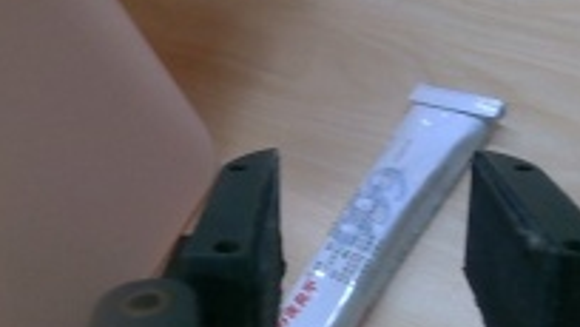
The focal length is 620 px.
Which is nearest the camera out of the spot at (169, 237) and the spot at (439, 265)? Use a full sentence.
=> In this photo, of the spot at (169, 237) and the spot at (439, 265), the one closer to the camera is the spot at (439, 265).
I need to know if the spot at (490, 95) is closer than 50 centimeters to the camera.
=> Yes.
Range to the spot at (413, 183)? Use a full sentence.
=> The z-distance from the camera to the spot at (413, 183) is 19.8 centimeters.
